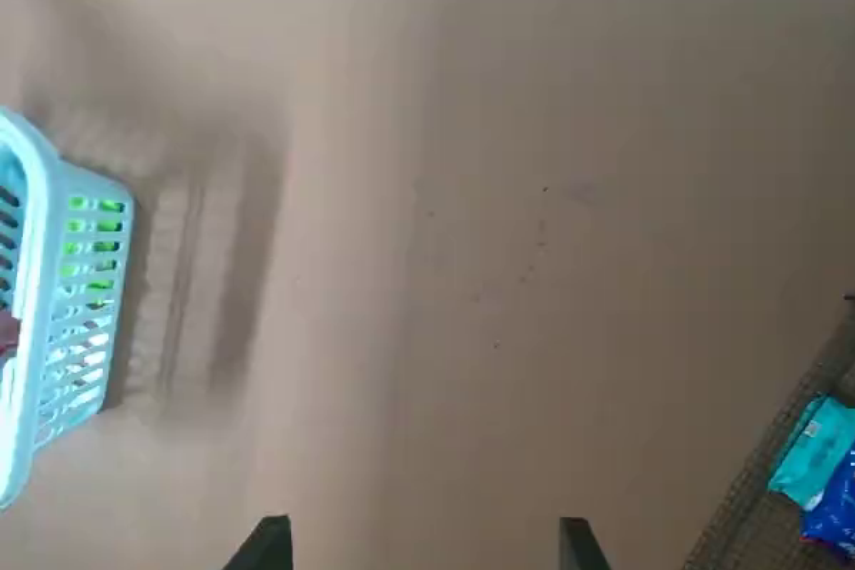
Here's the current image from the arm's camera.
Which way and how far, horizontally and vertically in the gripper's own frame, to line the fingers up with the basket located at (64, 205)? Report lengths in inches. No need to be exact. 11 inches left / 5 inches up.
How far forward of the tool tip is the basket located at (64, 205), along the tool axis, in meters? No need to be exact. Around 0.26 meters.
